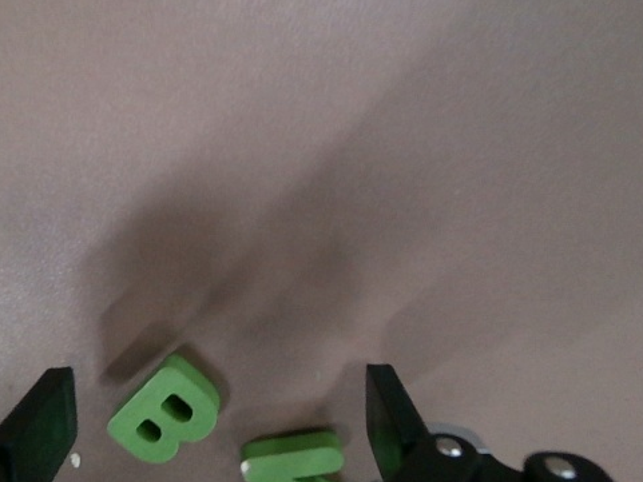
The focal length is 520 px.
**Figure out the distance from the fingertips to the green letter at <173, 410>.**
2 centimeters

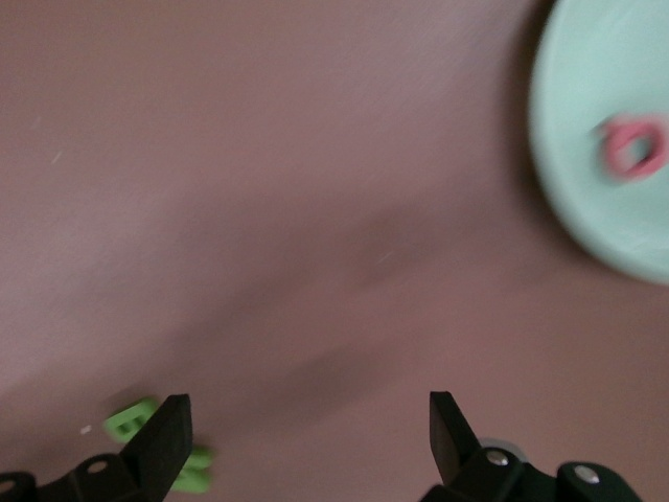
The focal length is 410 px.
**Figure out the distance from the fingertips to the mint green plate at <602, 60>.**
22 centimeters

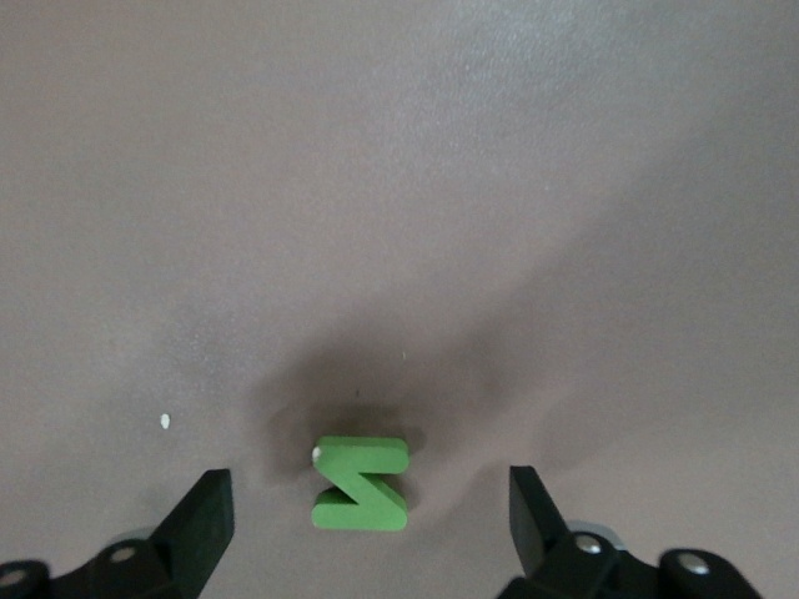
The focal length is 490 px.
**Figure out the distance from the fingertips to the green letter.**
1 centimeter

